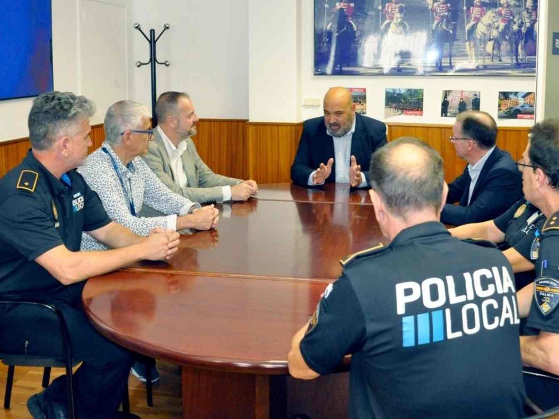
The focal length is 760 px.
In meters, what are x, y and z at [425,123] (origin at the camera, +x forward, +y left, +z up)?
(6.70, -1.30, 0.77)

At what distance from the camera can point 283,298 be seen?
2.39m

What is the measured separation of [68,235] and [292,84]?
4.06m

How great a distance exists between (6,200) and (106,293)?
1.71ft

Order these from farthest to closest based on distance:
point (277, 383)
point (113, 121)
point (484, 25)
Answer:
point (484, 25) > point (113, 121) > point (277, 383)

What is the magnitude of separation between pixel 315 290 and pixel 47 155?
1121 millimetres

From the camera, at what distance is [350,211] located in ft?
12.7

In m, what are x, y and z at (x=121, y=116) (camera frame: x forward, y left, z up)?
(3.33, 0.68, 0.40)

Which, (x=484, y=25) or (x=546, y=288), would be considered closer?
(x=546, y=288)

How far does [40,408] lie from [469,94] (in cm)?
483

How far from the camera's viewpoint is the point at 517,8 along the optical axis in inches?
249

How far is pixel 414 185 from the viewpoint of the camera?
1.71 m

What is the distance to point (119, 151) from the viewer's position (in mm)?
3369

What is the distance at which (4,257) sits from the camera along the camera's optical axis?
2.77 m

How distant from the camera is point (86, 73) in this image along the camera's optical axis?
19.8 feet

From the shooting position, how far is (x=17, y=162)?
506cm

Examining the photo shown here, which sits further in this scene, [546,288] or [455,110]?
[455,110]

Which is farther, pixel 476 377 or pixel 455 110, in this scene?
pixel 455 110

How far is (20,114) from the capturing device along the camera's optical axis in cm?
514

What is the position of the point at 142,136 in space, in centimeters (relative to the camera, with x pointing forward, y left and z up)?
(336, 60, 32)

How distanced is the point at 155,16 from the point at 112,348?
4.97 m

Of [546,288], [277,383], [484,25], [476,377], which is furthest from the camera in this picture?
[484,25]

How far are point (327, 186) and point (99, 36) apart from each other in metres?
2.65
